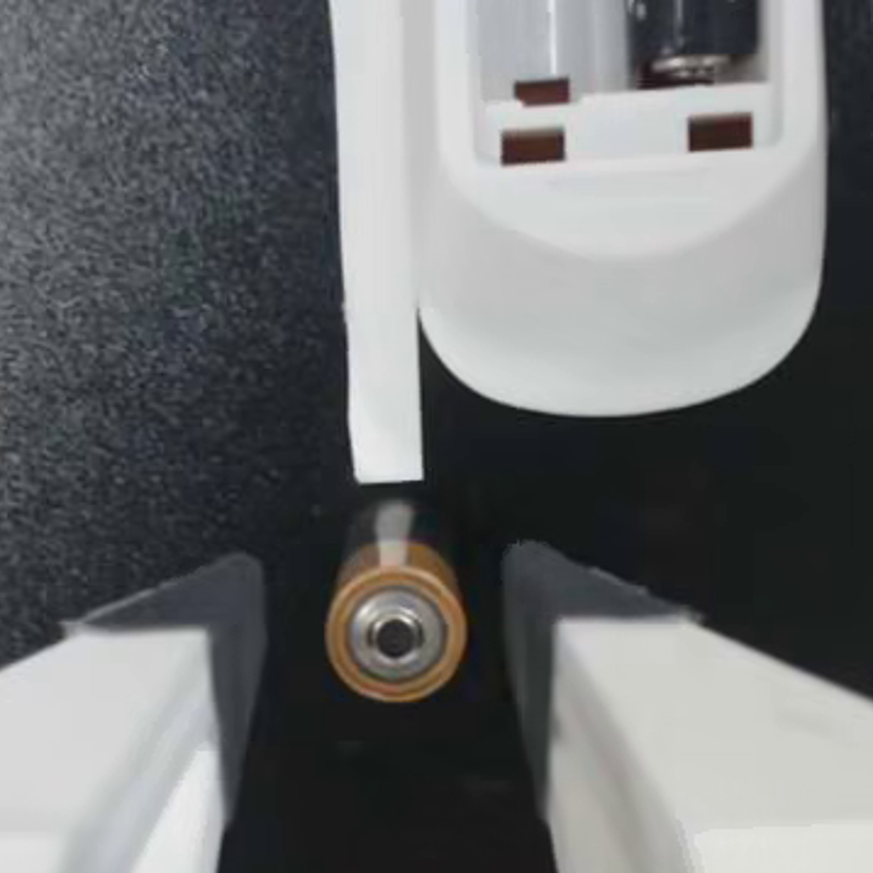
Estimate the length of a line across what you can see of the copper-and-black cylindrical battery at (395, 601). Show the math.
True size ≈ 1.3 cm
Opposite edges: (332, 601), (459, 601)
Apparent size = 459 - 332 = 127 px
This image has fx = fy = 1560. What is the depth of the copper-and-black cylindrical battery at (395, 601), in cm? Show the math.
Distance from the camera = focal length × true size / apparent size = 1560 × 1.3 / 127 = 16.0 cm
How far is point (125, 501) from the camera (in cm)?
19.9
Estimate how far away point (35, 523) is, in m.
0.199
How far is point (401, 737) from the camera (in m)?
0.204
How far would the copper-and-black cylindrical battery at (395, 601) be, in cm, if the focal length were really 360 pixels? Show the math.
Distance from the camera = focal length × true size / apparent size = 360 × 1.3 / 127 = 3.7 cm
